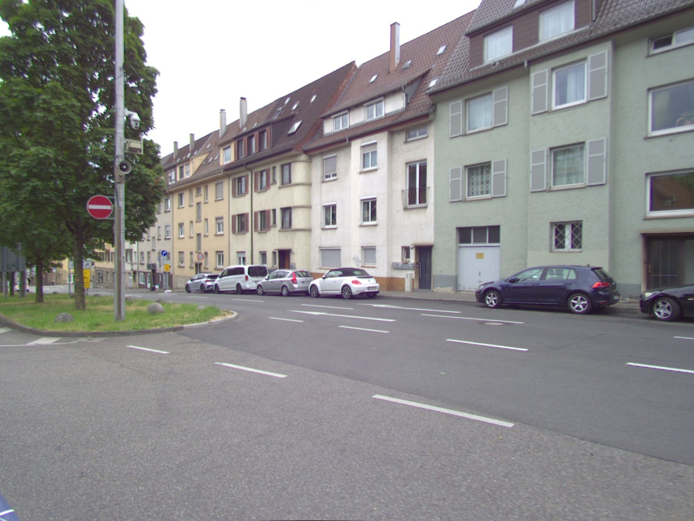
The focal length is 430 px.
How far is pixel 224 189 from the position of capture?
3661cm

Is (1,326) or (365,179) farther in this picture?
(365,179)

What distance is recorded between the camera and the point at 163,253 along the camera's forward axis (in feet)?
138

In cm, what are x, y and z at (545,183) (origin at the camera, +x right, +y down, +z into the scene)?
(770, -291, 1760)

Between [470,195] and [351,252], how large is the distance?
802cm

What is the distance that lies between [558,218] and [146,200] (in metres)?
15.4

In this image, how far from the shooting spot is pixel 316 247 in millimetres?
28769

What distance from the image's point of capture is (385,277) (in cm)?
2384

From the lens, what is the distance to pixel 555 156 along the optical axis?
17768 millimetres

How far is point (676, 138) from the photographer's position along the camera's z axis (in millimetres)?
15022

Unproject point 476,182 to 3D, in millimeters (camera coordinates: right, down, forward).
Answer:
(6021, -3570, 20904)

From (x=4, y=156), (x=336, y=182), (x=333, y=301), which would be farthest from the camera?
(x=336, y=182)

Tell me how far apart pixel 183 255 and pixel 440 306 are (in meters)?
33.6

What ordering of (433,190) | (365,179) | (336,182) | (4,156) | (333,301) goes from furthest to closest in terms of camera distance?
(336,182)
(365,179)
(433,190)
(333,301)
(4,156)

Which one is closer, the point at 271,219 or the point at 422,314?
the point at 422,314

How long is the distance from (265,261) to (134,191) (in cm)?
1846

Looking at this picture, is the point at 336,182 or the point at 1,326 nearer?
the point at 1,326

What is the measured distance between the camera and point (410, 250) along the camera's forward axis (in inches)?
946

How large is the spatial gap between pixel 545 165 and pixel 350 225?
11.4m

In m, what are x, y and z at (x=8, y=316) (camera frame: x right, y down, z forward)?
(-11.68, 1.89, 14.09)

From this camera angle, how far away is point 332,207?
28083 millimetres

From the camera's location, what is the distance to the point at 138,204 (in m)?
13.9

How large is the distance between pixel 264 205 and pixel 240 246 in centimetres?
483
